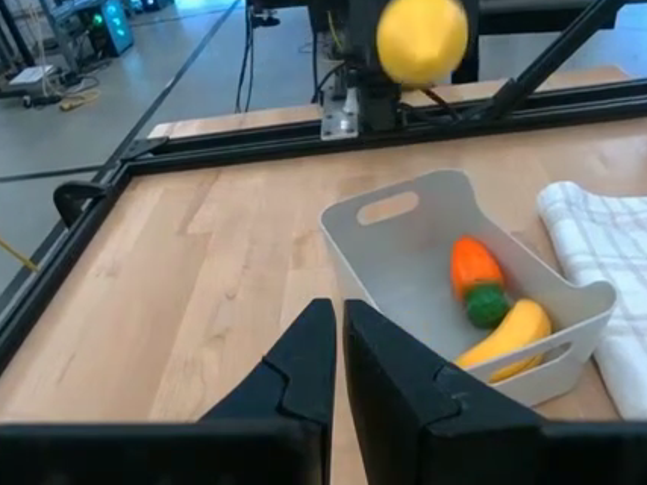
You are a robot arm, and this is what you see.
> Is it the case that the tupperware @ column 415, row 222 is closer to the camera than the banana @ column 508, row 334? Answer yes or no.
No.
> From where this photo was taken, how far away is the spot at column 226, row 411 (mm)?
60 mm.
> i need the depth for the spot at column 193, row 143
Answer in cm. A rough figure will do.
72 cm.
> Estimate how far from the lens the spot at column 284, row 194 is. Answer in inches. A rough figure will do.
24 in.
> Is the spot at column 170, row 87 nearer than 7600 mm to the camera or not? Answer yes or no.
Yes.
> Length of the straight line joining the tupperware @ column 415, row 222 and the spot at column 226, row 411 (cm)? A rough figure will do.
38 cm.
